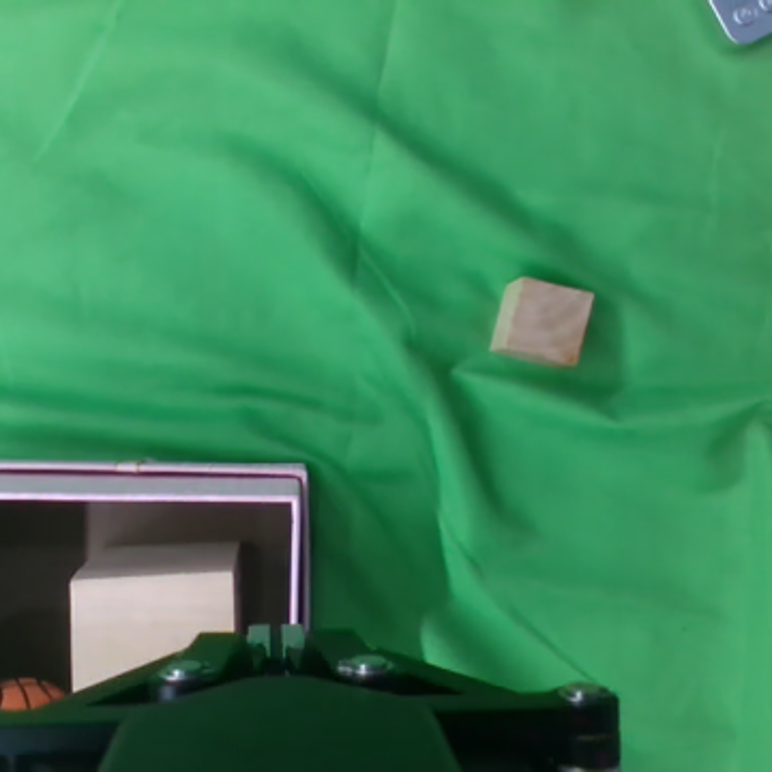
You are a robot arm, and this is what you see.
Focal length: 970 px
In the image, should the small brown block seen at (547, 309) move up or down to reach the orange ball? Return JSON. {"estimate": "down"}
Seen from the wrist camera, is moving the small brown block seen at (547, 309) toward the orange ball a move to the right or to the left? Return JSON. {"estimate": "left"}
Quick one: the small brown block seen at (547, 309) wider than 2 cm? Return JSON. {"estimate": true}
